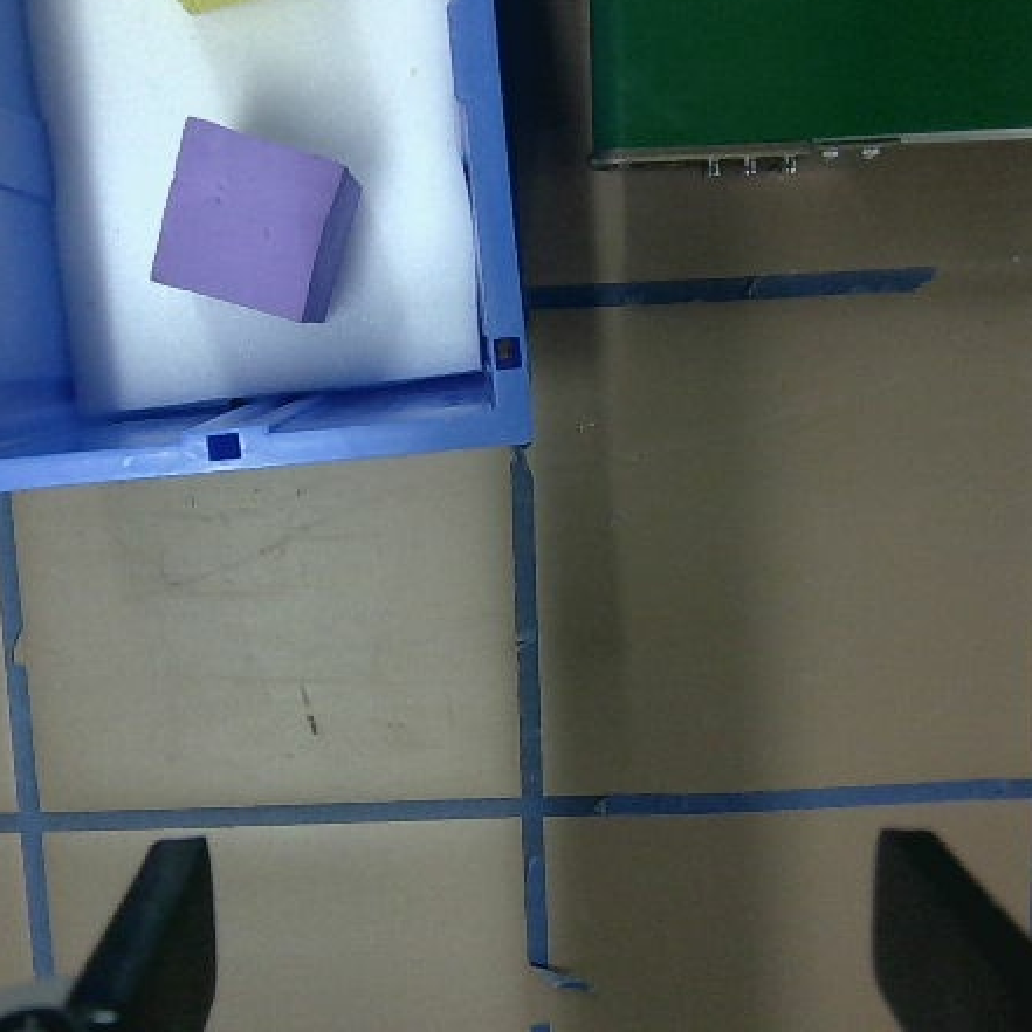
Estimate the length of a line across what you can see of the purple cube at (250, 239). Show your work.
Physical span: about 6.0 cm
Endpoints: (233, 303), (278, 143)
Span in pixels = sqrt((278 - 233)^2 + (303 - 143)^2) = 166 px
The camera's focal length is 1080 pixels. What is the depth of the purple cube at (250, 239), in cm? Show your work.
Distance from the camera = focal length * physical span / span in pixels = 1080 * 6.0 / 166 = 39.0 cm
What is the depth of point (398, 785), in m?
0.518
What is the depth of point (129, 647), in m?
0.514
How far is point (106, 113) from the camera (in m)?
0.444
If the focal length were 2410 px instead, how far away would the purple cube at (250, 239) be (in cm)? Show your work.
Distance from the camera = focal length * physical span / span in pixels = 2410 * 6.0 / 166 = 87.1 cm
